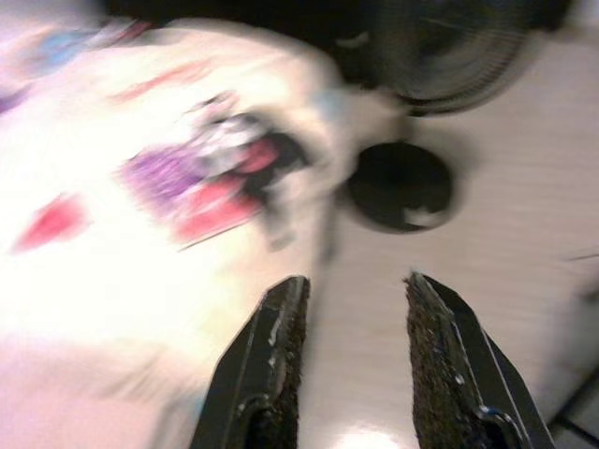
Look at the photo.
Tell me how far into the scene pixel 226,416 sits, measured from the camera.
roughly 0.066 meters
Camera distance of pixel 571,237?
roughly 0.880 meters
Please estimate how far pixel 50,238 lies from pixel 43,267.
roughly 0.045 meters
Depth estimate for pixel 43,267, please.
roughly 0.501 meters
Determine the distance from pixel 469,252 to pixel 444,343.
roughly 0.859 meters
Pixel 444,343 vs pixel 469,252: is the first one nearer the camera?
yes
Need depth of pixel 90,175 from the camera.
roughly 0.576 meters
How far away does pixel 50,238 sit from the point where this was shot?
roughly 0.526 meters
